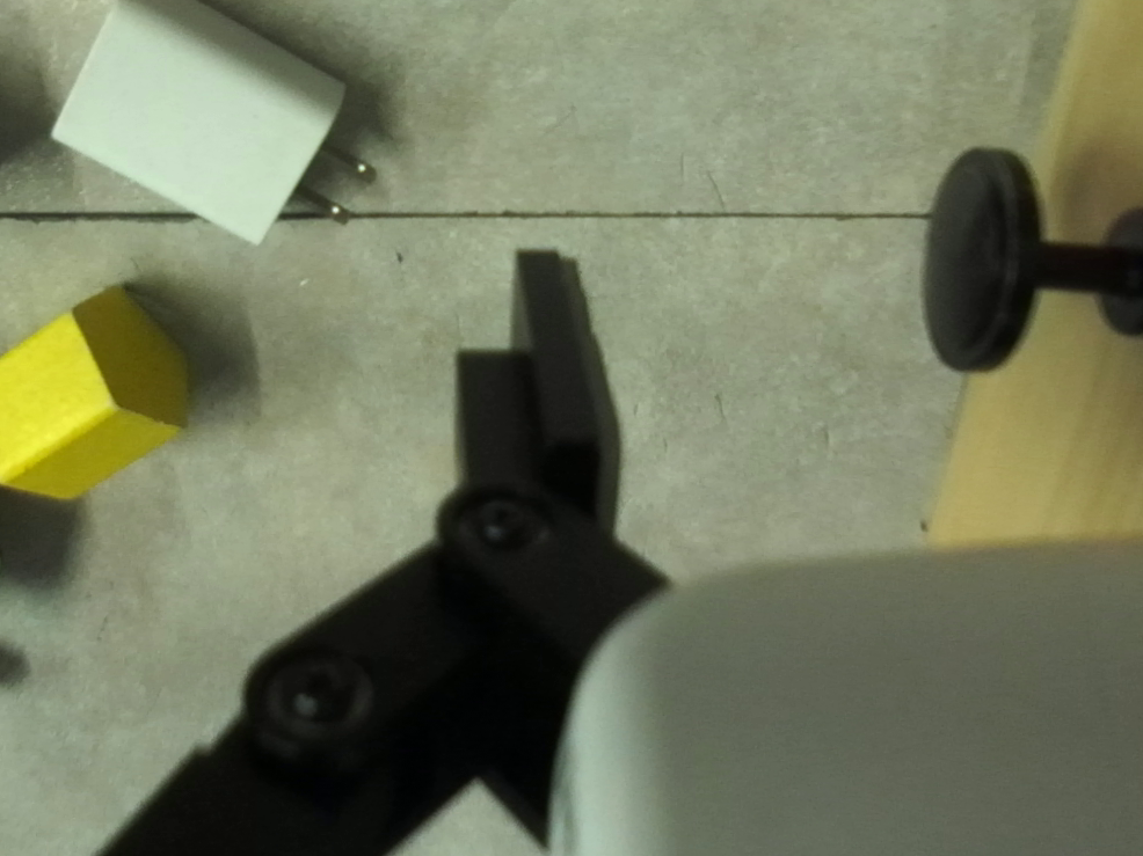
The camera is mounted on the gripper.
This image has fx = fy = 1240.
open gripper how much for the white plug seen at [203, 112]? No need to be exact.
0.05 m
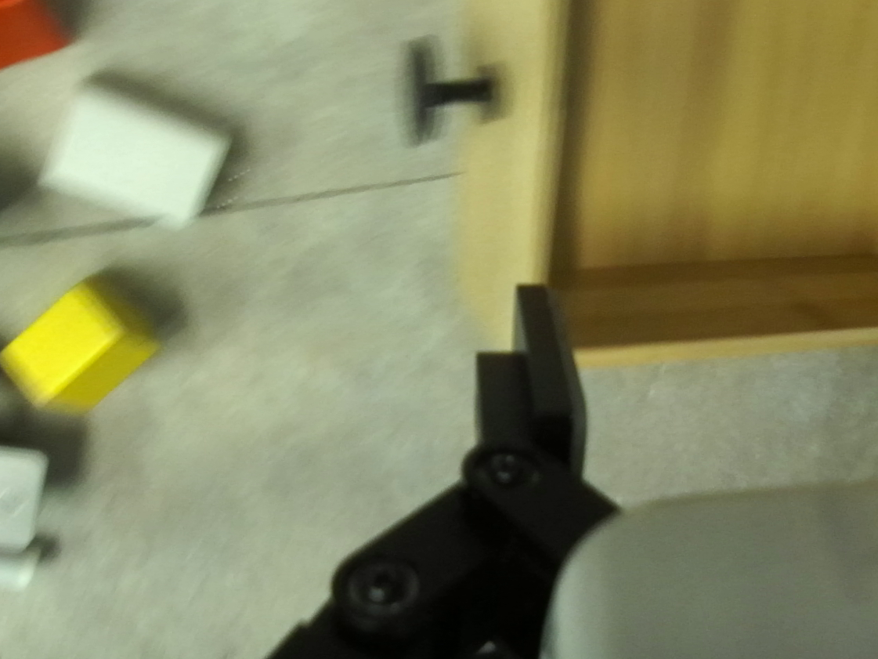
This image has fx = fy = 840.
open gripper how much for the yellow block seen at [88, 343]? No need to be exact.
0.05 m
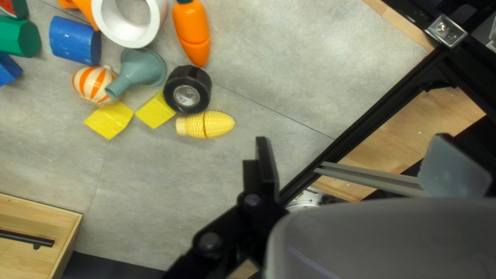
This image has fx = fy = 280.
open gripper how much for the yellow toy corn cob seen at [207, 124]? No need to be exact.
0.04 m
